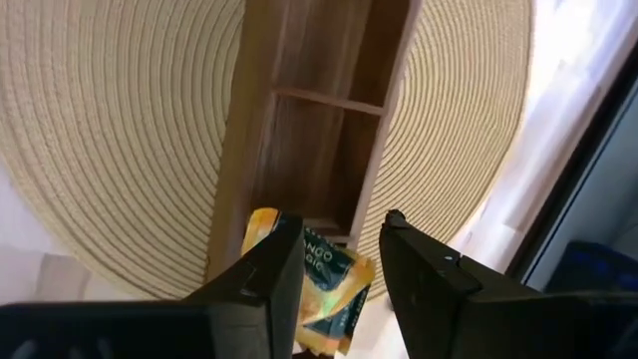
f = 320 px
<question>The spot at pixel (450, 228) to the yellow-and-teal foil tea packet located at (317, 284), how far? Roughly is fine.</question>
<answer>I'd say 20 cm.</answer>
<question>The spot at pixel (83, 153): less than 8.1 cm from camera? Return a boolean.</question>
<answer>false</answer>
<question>Where along the depth axis is the brown three-compartment wooden tray located at (317, 150), counting from the camera? Roughly is fine.</question>
<answer>Looks like 22 cm.</answer>
<question>The spot at pixel (450, 228) is how far from the camera? Roughly is fine.</question>
<answer>That's 31 cm.</answer>
